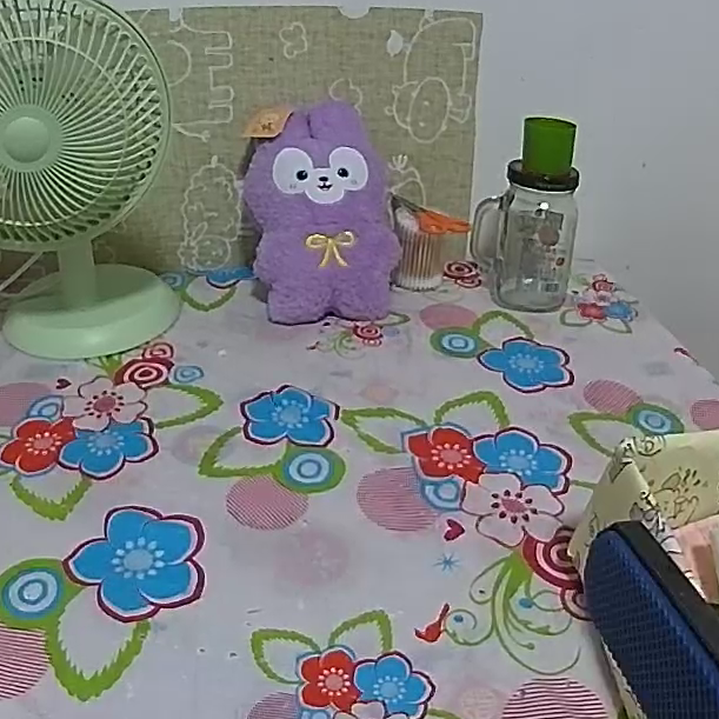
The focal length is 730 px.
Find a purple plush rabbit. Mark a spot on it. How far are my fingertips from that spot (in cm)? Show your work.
Where the fingertips would meet: pixel (279, 497), depth ≈ 13.1 cm
Purple plush rabbit: pixel (318, 217), depth ≈ 67.2 cm
Forward = object depth - fingertip depth = 67.2 - 13.1 = 54.1 cm
Right of the fingertips ≈ 3.5 cm
Down from the fingertips ≈ -12.0 cm
Straight-line distance = sqrt(forward^2 + right^2 + down^2) = sqrt(54.1^2 + 3.5^2 + (-12.0)^2) = 55.5 cm
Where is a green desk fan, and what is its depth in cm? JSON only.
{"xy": [39, 170], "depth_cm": 51.4}
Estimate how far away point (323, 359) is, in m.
0.63
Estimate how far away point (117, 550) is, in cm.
42.3
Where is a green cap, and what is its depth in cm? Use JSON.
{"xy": [550, 145], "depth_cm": 64.4}
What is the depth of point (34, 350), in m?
0.64
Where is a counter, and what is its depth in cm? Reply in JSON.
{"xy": [227, 581], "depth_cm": 40.0}
